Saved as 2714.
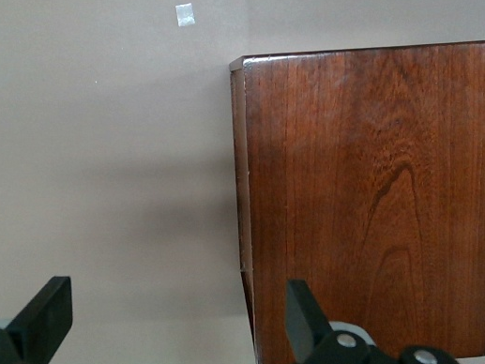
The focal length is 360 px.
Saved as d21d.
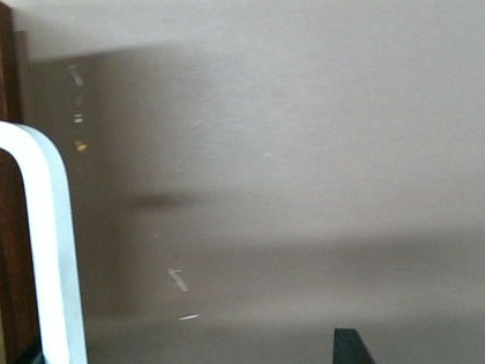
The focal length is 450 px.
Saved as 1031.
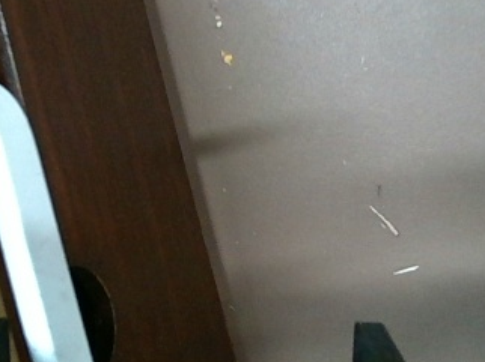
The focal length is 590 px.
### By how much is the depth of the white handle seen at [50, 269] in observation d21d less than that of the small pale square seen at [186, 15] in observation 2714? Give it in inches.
16.0

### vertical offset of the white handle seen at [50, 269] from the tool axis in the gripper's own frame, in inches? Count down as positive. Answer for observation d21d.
-1.5

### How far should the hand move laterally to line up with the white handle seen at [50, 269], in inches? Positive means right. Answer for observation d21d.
-1.6

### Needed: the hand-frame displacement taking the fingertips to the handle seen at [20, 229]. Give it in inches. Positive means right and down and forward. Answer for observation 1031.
(-1.3, -1.6, -1.2)

